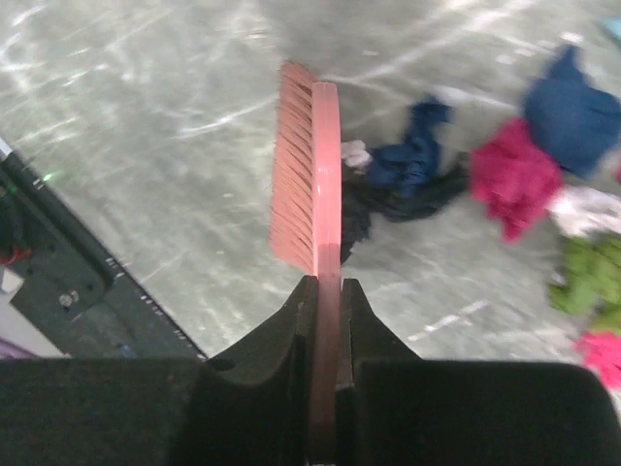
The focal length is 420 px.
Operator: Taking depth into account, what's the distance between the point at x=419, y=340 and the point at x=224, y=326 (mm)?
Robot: approx 148 millimetres
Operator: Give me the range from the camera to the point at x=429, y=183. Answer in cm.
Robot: It's about 21.8 centimetres away.
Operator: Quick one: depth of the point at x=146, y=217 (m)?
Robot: Roughly 0.311 metres.
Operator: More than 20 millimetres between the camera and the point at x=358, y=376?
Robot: Yes
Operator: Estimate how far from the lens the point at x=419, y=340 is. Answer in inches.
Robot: Close to 10.9 inches.
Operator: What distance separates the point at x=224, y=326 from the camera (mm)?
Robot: Estimated at 329 millimetres.
